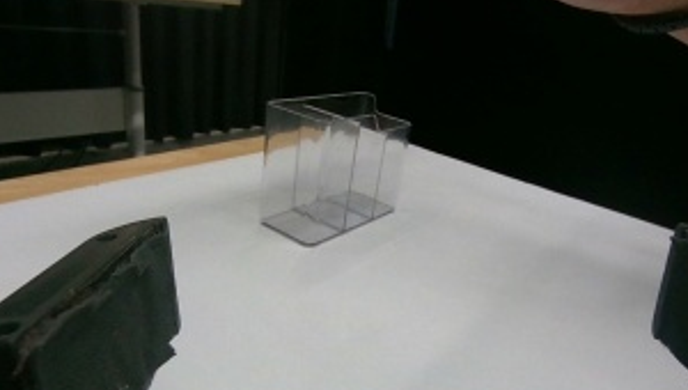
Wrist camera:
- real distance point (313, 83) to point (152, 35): 1.094 metres
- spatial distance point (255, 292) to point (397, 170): 0.195 metres
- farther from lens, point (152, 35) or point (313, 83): Point (152, 35)
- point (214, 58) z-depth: 2.505 metres
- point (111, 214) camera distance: 0.406 metres
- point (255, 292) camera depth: 0.327 metres
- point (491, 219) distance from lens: 0.497 metres
